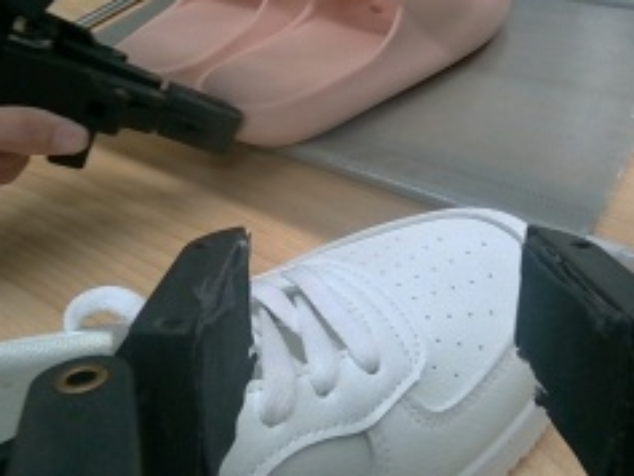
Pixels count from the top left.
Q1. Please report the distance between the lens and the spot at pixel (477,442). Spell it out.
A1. Seventeen centimetres.

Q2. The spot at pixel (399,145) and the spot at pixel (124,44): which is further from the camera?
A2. The spot at pixel (124,44).

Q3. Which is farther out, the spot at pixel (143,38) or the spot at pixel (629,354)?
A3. The spot at pixel (143,38).

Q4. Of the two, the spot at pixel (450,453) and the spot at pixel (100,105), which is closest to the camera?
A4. The spot at pixel (450,453).

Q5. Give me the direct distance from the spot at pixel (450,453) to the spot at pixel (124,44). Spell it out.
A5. Thirty-five centimetres.

